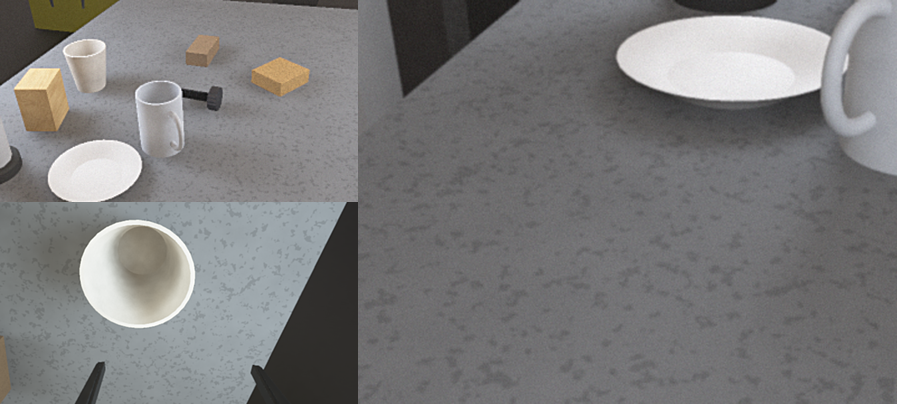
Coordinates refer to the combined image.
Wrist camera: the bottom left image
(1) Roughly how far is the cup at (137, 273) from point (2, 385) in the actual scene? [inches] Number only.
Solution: 10.3
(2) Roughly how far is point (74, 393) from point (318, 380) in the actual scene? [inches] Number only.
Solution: 69.0
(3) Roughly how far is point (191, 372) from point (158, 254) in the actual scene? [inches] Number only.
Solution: 7.6
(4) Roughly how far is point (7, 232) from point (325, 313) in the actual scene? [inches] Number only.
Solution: 61.4
